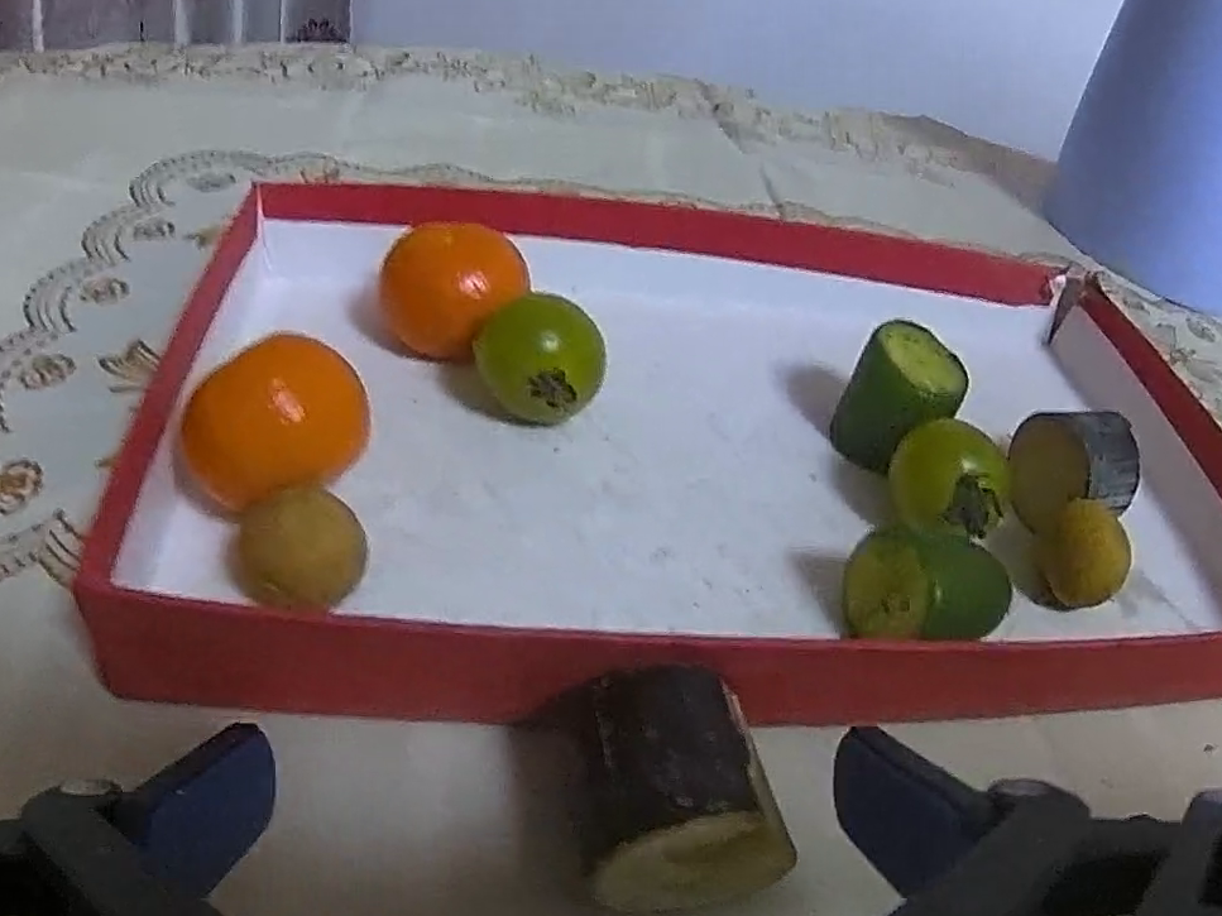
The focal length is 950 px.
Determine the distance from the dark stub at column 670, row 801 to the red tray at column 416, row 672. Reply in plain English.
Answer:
The 3D distance between the dark stub at column 670, row 801 and the red tray at column 416, row 672 comes to 5.1 centimeters.
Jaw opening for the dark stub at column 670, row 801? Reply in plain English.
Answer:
The true width of the dark stub at column 670, row 801 is 2.9 centimeters.
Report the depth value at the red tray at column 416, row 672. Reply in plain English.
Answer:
The red tray at column 416, row 672 has a depth from the camera of 16.4 centimeters.
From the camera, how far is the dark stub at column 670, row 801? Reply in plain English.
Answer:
From the viewpoint of this photo, the dark stub at column 670, row 801 is 14.1 centimeters away.
